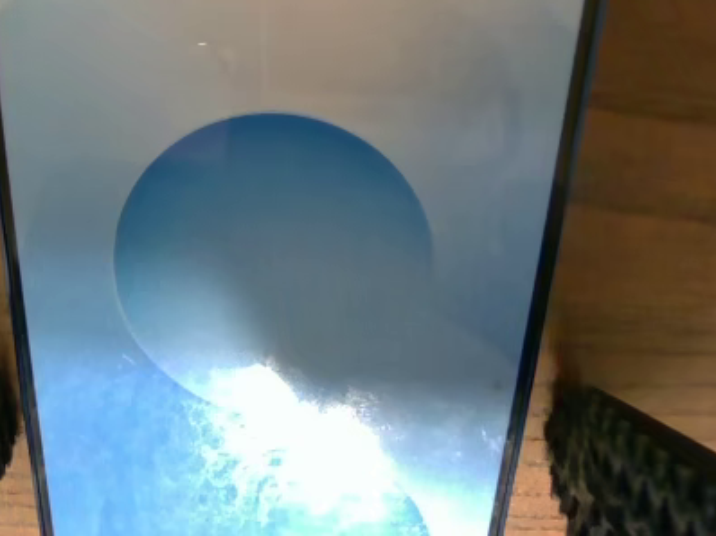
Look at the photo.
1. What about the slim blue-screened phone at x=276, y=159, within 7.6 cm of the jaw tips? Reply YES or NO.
YES.
